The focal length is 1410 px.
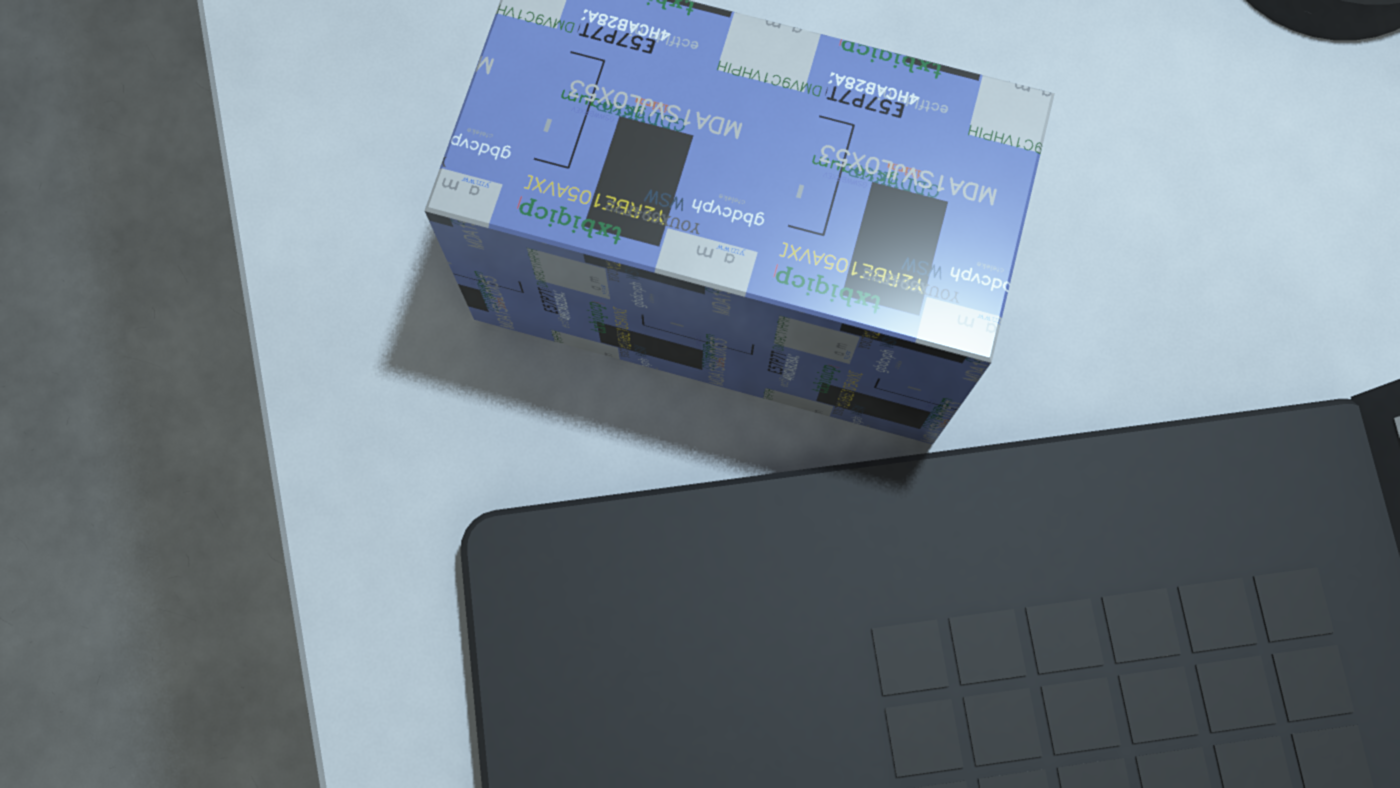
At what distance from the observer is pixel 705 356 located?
0.347 metres

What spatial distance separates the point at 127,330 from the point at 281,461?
0.801 meters

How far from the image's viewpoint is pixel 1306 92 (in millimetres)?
394

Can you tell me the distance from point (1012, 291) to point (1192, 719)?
118 millimetres

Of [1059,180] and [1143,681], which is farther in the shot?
[1059,180]

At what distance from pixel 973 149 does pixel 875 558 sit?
103 mm

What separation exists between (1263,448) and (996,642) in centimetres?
8.5

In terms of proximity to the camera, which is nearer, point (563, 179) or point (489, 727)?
point (563, 179)

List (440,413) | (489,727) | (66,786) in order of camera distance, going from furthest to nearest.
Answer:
1. (66,786)
2. (440,413)
3. (489,727)

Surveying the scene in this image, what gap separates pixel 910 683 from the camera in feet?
1.105

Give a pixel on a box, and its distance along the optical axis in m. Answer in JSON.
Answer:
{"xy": [741, 204], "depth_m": 0.303}

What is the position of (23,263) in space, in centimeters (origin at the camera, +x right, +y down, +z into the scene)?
(-53.0, -10.2, 110.2)

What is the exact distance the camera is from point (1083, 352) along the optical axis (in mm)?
373

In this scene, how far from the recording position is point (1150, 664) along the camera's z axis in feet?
1.114

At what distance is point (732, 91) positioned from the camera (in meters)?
0.310

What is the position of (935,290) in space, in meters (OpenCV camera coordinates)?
(0.050, -0.022, 0.298)

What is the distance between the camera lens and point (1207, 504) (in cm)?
35.0

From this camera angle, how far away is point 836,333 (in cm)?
30.4
